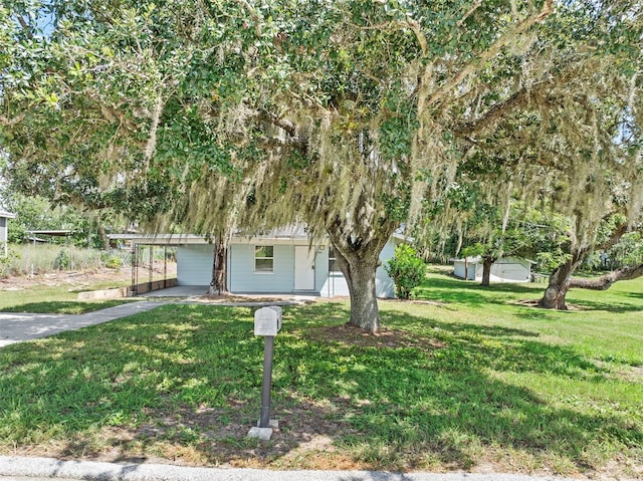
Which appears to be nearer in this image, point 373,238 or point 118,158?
point 118,158

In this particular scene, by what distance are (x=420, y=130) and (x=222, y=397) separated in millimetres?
3336

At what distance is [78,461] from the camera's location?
2.85 m

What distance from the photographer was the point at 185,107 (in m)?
3.91

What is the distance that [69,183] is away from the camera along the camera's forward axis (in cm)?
874

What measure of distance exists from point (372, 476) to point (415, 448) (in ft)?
1.70

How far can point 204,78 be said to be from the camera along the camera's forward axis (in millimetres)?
3424

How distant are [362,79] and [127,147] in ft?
9.53

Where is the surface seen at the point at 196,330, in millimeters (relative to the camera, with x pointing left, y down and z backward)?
(2266, 1638, -7703)

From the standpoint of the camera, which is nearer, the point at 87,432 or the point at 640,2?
the point at 87,432

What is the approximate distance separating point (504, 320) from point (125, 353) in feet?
28.6

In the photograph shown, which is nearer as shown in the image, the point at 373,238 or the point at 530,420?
the point at 530,420

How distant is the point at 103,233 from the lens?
59.3 feet

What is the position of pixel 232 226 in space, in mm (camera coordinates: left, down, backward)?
(1711, -271, -8180)

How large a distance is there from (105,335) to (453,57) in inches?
259

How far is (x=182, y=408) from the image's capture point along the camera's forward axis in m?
3.83

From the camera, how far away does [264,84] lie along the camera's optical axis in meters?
4.09

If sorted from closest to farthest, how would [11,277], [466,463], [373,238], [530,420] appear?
1. [466,463]
2. [530,420]
3. [373,238]
4. [11,277]

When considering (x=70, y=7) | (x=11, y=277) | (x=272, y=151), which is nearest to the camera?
(x=70, y=7)

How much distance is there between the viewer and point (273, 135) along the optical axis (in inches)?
237

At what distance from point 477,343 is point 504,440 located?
4.14m

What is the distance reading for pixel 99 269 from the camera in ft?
72.0

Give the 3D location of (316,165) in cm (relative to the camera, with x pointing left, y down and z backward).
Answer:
(6, -102, -575)
